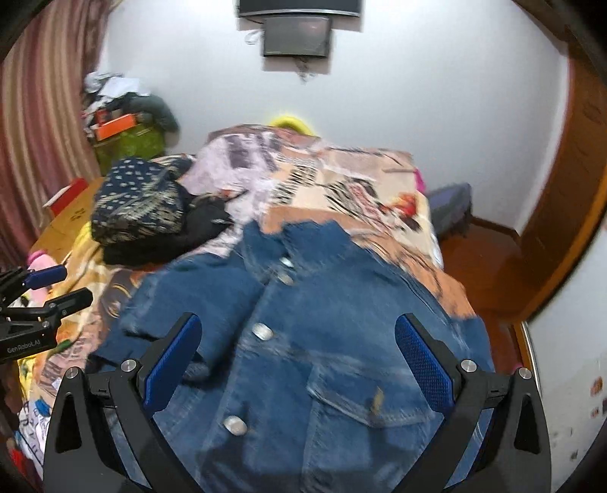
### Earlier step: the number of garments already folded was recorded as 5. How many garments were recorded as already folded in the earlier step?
The earlier step recorded 5 garments as already folded.

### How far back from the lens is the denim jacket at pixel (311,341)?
22.4 centimeters.

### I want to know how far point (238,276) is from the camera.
32.1 centimeters.

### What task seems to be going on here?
Folding a denim jacket.

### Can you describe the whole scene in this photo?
A blue denim jacket is spread out on a bed covered with patterned bedding, with its left-hand sleeve folded across it and some dark folded fabric lying further back. Black gripper jaws with blue pads reach in from the bottom, and part of another gripper shows at the left edge. Behind the bed are a pale wall with a dark screen, a striped curtain on the left and a brown wooden door on the right.

